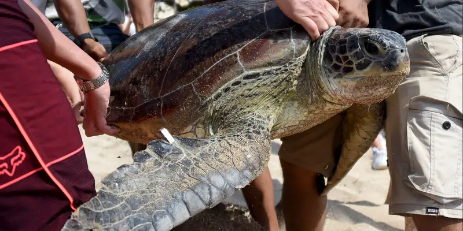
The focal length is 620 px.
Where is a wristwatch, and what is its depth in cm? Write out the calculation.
Pixel: (94, 81)
Opposite edges: (78, 88), (108, 73)
Size in pixels = √((108 − 78)² + (88 − 73)²) = 34 px
True size ≈ 6.5 cm
Depth = focal length × true size ÷ size in pixels = 620 × 6.5 ÷ 34 = 118.5 cm
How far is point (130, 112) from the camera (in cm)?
142.7
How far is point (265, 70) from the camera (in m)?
1.318
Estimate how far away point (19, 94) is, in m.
1.025
